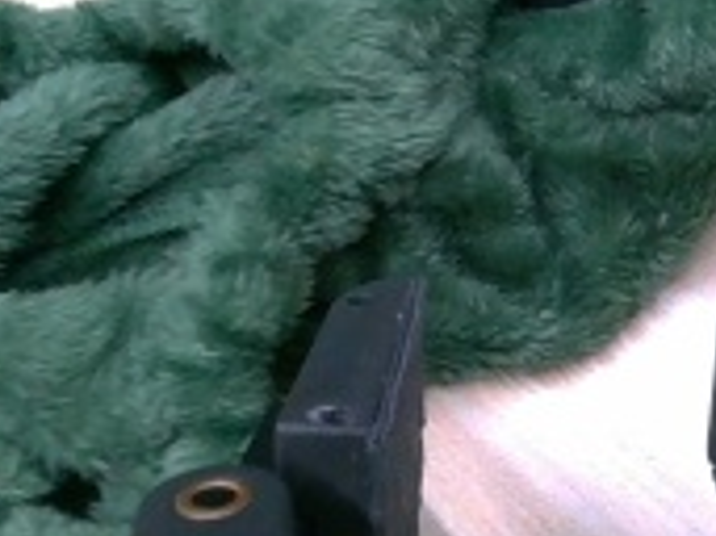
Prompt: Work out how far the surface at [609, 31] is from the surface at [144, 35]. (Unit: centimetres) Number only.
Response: 7.7

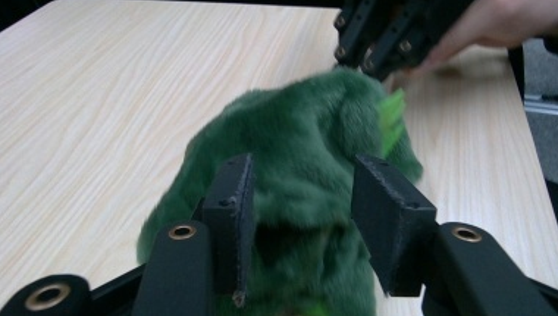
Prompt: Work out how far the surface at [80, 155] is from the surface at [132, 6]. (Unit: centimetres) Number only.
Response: 27.3

